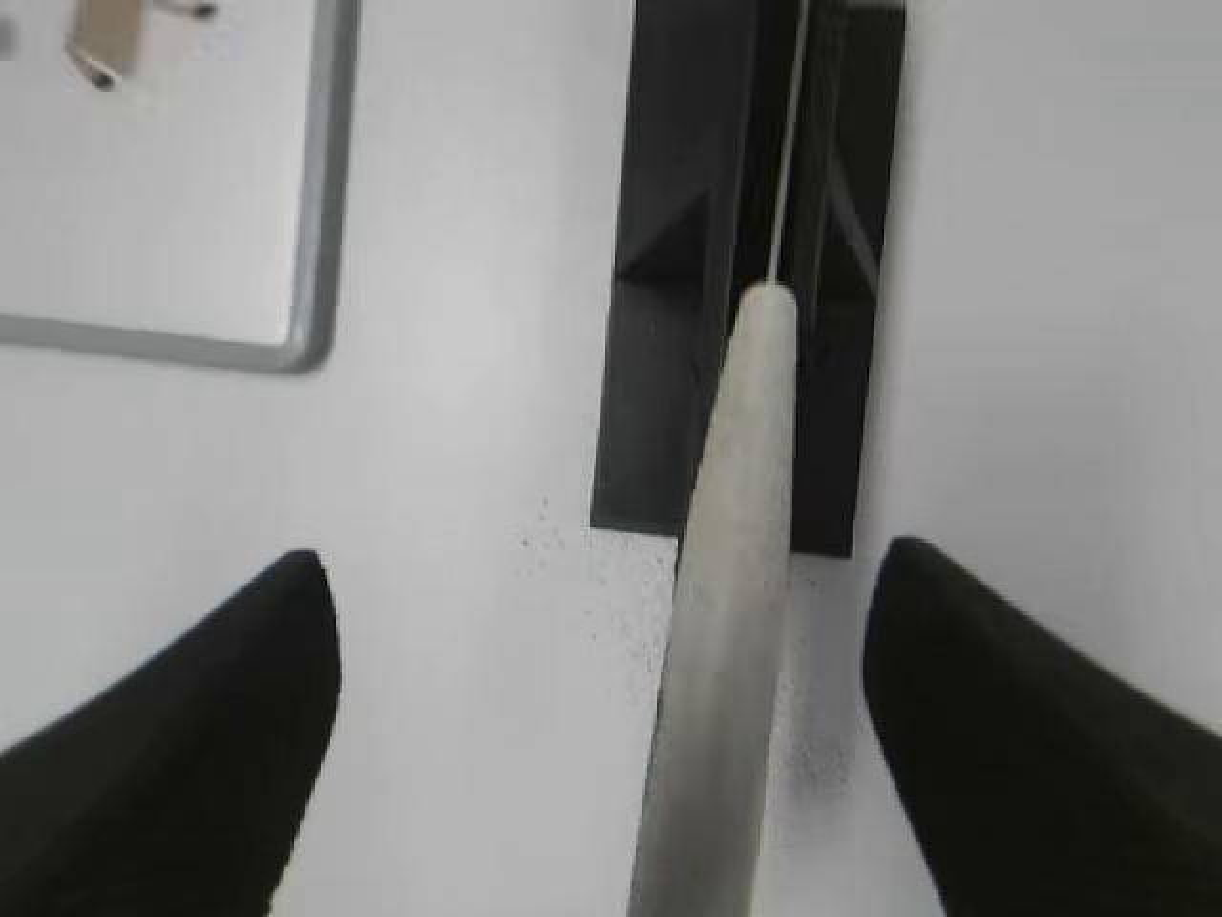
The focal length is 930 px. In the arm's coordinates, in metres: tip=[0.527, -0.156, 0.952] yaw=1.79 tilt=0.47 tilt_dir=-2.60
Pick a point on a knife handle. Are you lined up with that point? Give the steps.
Knife handle: pixel (736, 575)
Spot straight below the gripper: (682, 513)
Gap right in the picture ≈ 0.016 m
Gap up in the picture ≈ 0.003 m
Picture right, in the arm's axes = (cos(yaw), sin(yaw)) = (cos(1.79), sin(1.79)) = (-0.217, 0.976)
Picture up, in the arm's axes = (-sin(yaw), cos(yaw)) = (-0.976, -0.217)
Move = gap right × picture right + gap up × picture up = 0.016 × (-0.217, 0.976) + 0.003 × (-0.976, -0.217) = (-0.006, 0.015) m
Target = tip + move = (0.527, -0.156) + (-0.006, 0.015) = (0.521, -0.141) m
Length of the move = √((-0.006)² + 0.015²) = 0.016 m
Lined up (within 0.02 m)? 0.016 < 0.02, so yes
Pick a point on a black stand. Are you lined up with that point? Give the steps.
Black stand: pixel (669, 287)
Spot straight below the gripper: (682, 513)
Gap right in the picture ≈ -0.003 m
Gap up in the picture ≈ 0.068 m
Picture right, in the arm's axes = (cos(yaw), sin(yaw)) = (cos(1.79), sin(1.79)) = (-0.217, 0.976)
Picture up, in the arm's axes = (-sin(yaw), cos(yaw)) = (-0.976, -0.217)
Move = gap right × picture right + gap up × picture up = -0.003 × (-0.217, 0.976) + 0.068 × (-0.976, -0.217) = (-0.066, -0.018) m
Target = tip + move = (0.527, -0.156) + (-0.066, -0.018) = (0.461, -0.174) m
Length of the move = √((-0.066)² + (-0.018)²) = 0.068 m
Lined up (within 0.02 m)? 0.068 ≥ 0.02, so no
